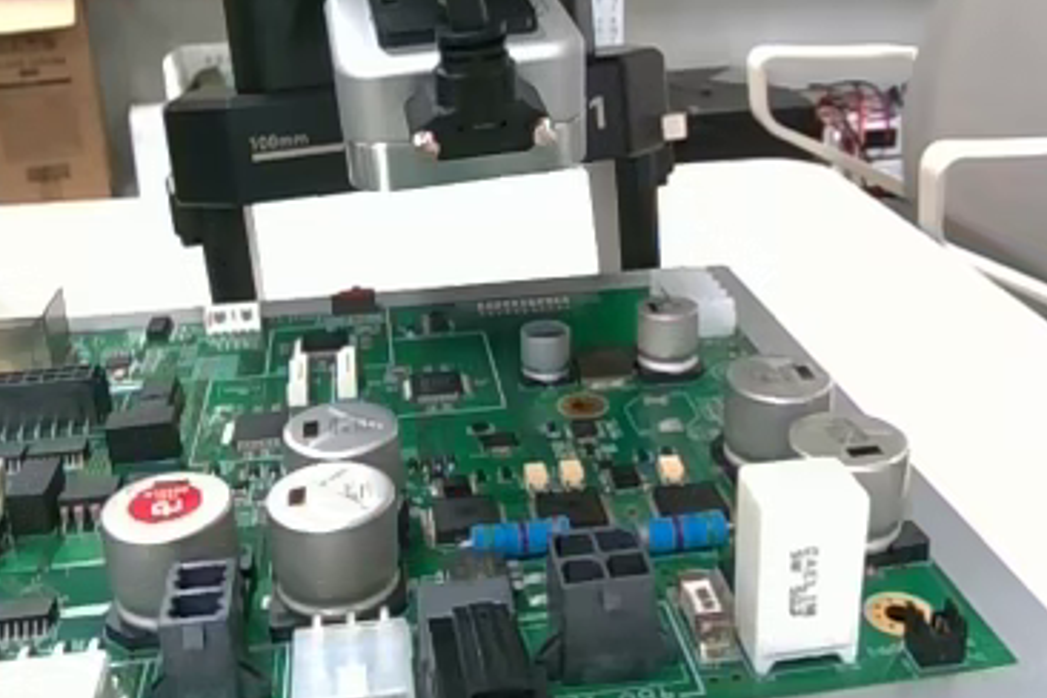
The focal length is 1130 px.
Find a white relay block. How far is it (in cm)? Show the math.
Pixel: (802, 547)
Edges: (802, 461), (802, 656)
Apparent size = 656 - 461 = 195 px
True size ≈ 2.7 cm
Distance from the camera = focal length · true size / apparent size = 1130 · 2.7 / 195 = 15.6 cm
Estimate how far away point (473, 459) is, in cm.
21.0
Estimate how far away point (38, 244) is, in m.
0.765
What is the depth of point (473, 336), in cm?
26.1
